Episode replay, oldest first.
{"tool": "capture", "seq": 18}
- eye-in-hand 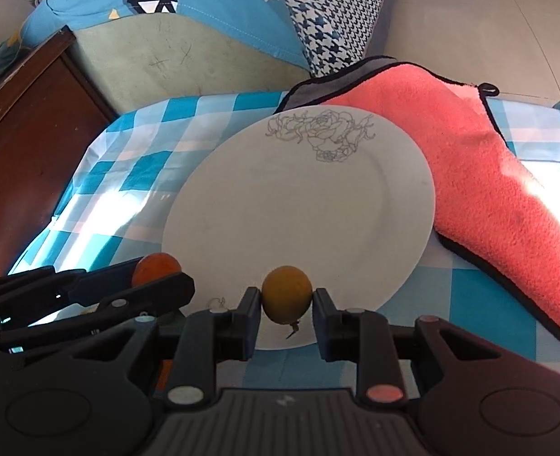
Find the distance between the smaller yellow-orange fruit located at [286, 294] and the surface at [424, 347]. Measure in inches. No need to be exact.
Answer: Approx. 3 inches
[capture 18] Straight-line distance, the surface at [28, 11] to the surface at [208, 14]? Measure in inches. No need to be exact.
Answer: Approx. 23 inches
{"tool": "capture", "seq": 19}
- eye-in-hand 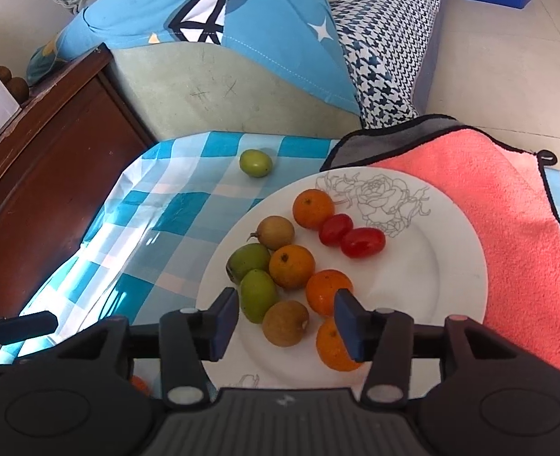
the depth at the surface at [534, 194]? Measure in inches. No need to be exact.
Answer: Approx. 7 inches
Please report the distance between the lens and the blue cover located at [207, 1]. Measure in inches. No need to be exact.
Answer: Approx. 10 inches
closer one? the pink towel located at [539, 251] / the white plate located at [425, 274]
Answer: The pink towel
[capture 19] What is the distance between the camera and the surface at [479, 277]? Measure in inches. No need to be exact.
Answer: Approx. 7 inches
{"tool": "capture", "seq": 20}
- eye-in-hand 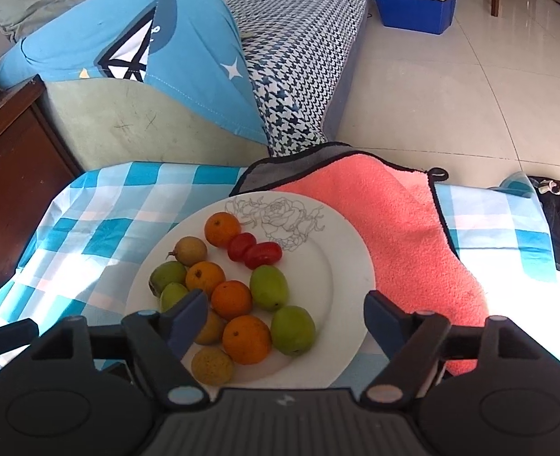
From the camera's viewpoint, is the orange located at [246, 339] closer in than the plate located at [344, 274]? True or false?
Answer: True
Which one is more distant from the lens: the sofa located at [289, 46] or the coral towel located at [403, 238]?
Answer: The sofa
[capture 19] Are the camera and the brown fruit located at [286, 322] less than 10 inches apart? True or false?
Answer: True
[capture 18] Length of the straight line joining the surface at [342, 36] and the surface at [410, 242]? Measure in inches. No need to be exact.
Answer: Approx. 14 inches
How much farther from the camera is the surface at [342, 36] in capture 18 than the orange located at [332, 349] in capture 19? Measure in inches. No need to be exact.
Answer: 9 inches
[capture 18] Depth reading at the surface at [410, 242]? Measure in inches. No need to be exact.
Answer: Approx. 7 inches
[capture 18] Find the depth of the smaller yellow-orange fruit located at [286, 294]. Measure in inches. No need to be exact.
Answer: Approx. 5 inches
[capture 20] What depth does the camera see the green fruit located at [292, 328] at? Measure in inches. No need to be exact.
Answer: Approx. 8 inches
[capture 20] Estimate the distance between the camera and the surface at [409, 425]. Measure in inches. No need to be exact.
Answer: Approx. 2 inches
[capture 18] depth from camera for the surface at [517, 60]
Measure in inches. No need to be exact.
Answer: Approx. 27 inches
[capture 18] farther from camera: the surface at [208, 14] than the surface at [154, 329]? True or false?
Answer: True
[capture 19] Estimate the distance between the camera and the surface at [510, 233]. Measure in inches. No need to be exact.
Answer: Approx. 7 inches
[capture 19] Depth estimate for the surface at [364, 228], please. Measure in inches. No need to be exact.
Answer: Approx. 9 inches
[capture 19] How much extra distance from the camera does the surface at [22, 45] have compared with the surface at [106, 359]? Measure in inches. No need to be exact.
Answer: Approx. 17 inches
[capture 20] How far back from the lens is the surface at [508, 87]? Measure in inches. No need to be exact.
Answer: Approx. 36 inches
